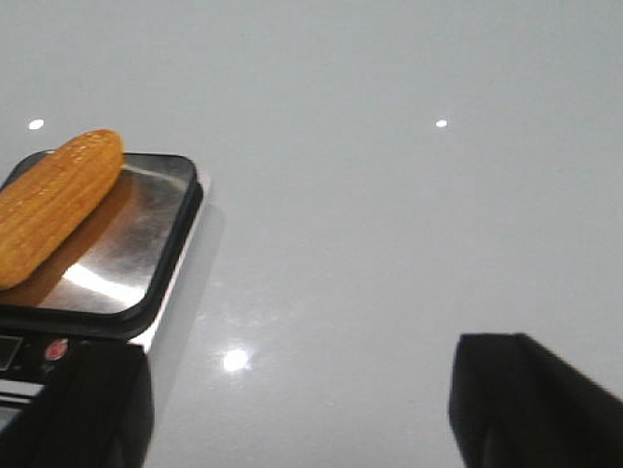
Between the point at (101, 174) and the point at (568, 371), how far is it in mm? ~356mm
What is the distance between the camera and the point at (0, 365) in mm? ~351mm
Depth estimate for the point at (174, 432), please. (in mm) ~343mm
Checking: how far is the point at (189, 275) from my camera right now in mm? ~418mm
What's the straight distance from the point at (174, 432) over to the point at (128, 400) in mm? ~265mm
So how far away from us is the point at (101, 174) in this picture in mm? ~403mm
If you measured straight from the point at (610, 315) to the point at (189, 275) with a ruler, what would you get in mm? ~258mm
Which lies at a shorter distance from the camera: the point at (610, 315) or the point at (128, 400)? the point at (128, 400)
